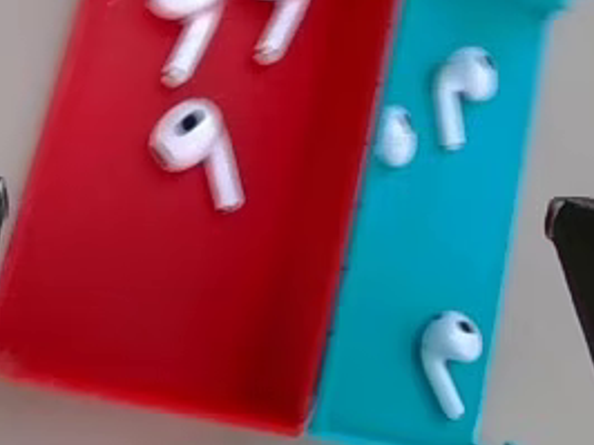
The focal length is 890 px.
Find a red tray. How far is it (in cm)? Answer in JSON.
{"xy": [139, 296], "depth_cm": 22.8}
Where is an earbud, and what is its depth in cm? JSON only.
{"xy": [190, 135], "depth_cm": 22.8}
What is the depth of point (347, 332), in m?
0.25
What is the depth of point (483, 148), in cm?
27.7
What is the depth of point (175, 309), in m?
0.23
